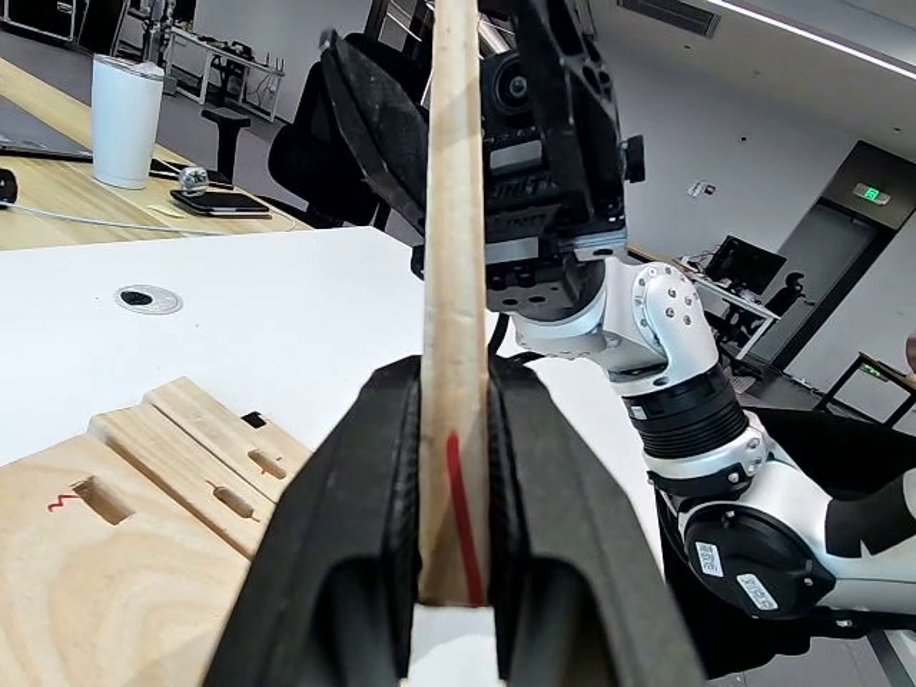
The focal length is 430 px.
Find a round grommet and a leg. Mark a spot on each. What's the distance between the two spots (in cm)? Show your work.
Round grommet: at (149, 301), depth ≈ 44.0 cm
Leg: at (454, 216), depth ≈ 8.6 cm
Difference in the image plane ≈ 30.9 cm
Depth difference = 44.0 - 8.6 = 35.4 cm
Straight-line distance = √(difference in the image plane² + depth difference²) = √(30.9² + 35.4²) = 47.0 cm
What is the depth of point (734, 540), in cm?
26.0
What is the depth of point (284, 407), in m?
0.391
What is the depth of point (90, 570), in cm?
20.4
